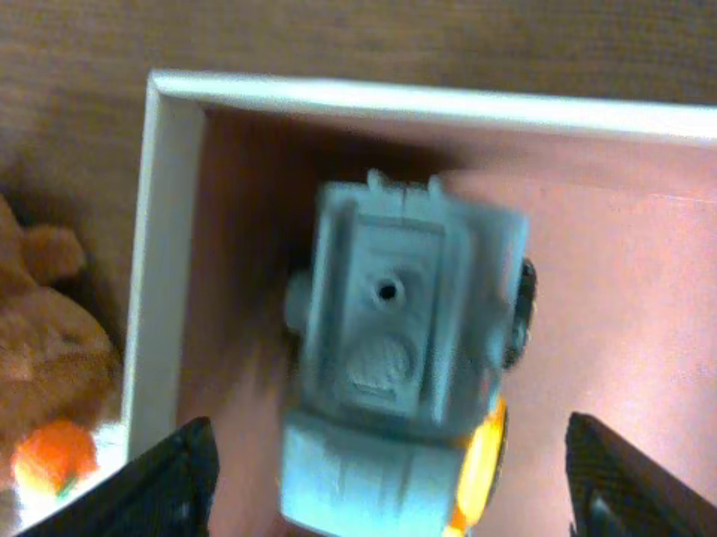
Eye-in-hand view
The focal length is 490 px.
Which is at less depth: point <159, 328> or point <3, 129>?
The nearer one is point <159, 328>.

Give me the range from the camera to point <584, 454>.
Roughly 8.4 centimetres.

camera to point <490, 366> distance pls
9.7 centimetres, roughly.

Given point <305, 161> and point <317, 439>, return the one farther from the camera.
point <305, 161>

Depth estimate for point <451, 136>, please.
Looks like 9.9 centimetres.

